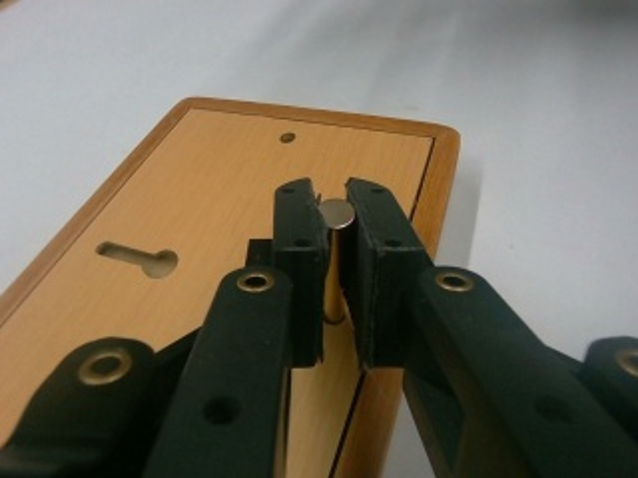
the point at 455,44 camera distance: 24.2 centimetres
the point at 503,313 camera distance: 6.6 centimetres
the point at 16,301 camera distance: 12.6 centimetres
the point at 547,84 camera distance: 20.6 centimetres
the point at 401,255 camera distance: 7.8 centimetres
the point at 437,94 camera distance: 21.1 centimetres
